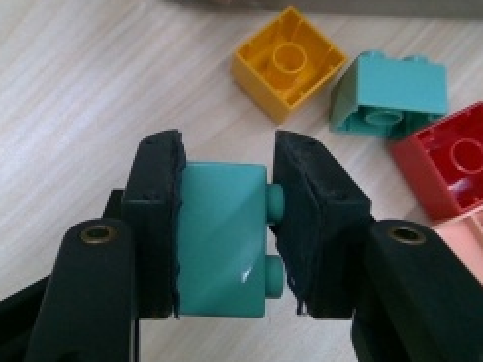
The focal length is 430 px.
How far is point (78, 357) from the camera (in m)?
0.050
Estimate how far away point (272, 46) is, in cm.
18.0
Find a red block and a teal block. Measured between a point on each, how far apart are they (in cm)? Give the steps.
Red block: pixel (462, 163), depth ≈ 15.9 cm
Teal block: pixel (390, 91), depth ≈ 15.0 cm
Gap in the image plane ≈ 4.0 cm
Depth gap = 15.9 − 15.0 = 0.9 cm
Total distance = √(gap in the image plane² + depth gap²) = √(4.0² + 0.9²) = 4.1 cm
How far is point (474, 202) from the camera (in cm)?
14.8
